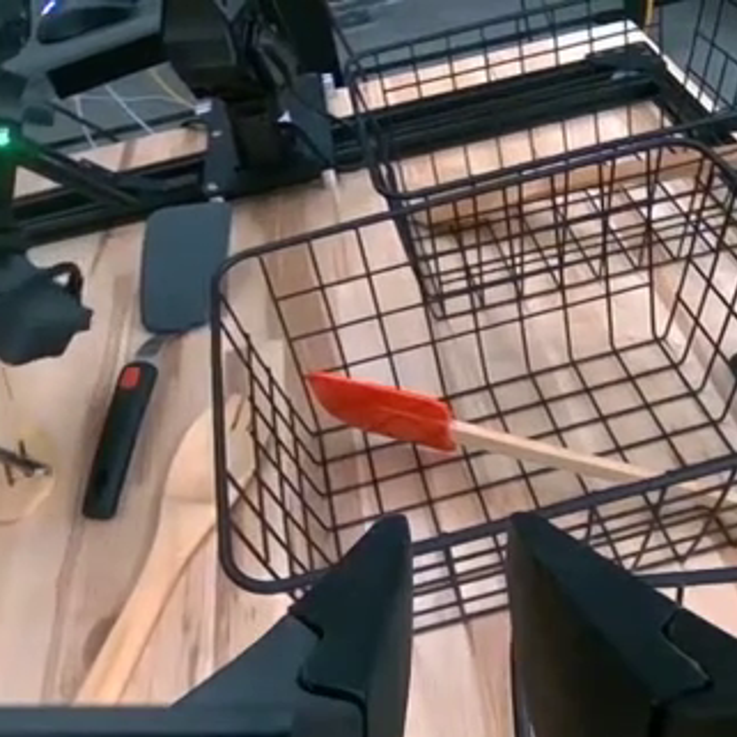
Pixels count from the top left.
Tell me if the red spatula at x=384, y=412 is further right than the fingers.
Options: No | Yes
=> No
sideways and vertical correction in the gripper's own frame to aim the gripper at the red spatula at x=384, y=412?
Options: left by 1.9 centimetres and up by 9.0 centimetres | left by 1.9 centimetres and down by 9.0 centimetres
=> left by 1.9 centimetres and down by 9.0 centimetres
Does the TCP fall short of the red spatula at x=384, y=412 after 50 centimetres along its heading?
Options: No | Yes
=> No
